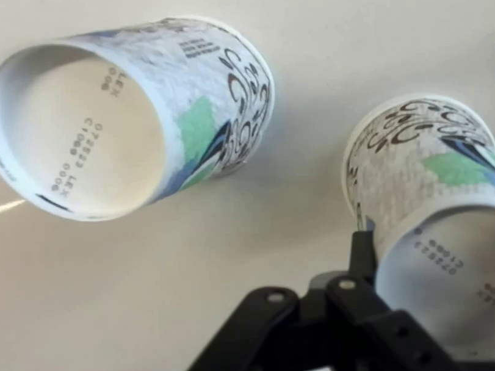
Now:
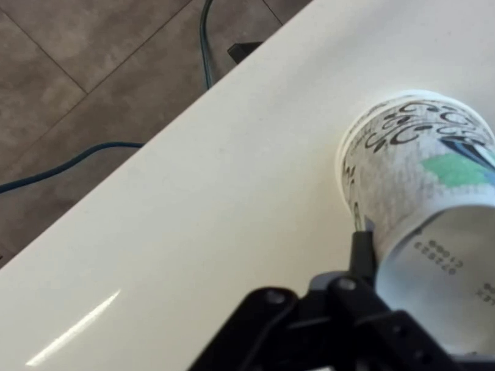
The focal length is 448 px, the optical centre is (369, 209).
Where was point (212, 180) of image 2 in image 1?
[22, 31]
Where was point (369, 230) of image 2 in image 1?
on the gripper
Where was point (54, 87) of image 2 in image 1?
out of view
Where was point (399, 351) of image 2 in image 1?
on the gripper
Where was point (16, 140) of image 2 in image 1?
out of view
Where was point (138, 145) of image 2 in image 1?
hidden
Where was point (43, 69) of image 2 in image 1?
out of view
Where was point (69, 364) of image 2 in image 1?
out of view
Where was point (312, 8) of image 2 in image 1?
out of view
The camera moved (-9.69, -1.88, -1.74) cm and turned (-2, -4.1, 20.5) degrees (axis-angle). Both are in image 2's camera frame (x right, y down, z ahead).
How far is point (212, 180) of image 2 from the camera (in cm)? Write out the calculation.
Same point in image 1: (22, 31)
Lens distortion: small
Corrected for the turn = (22, 31) rotated by (2, 4.1, -20.5) degrees = (27, 145)
Shift in x = 27 − 212 = -185 px
Pixels from centre = 27 − 369 = -342 px
Depth = (focal length × move right − pixels from centre × move ahead) ÷ shift = (448 × (-9.69) − (-342) × (-1.74)) ÷ (-185) = (-4341.12 − 595.08) ÷ (-185) = -4936.2 ÷ (-185) = 26.7 cm
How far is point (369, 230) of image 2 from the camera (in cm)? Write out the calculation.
Same point in image 1: it moves with the camera, so can't triangulate
Depth by eye ≈ 15.9 cm
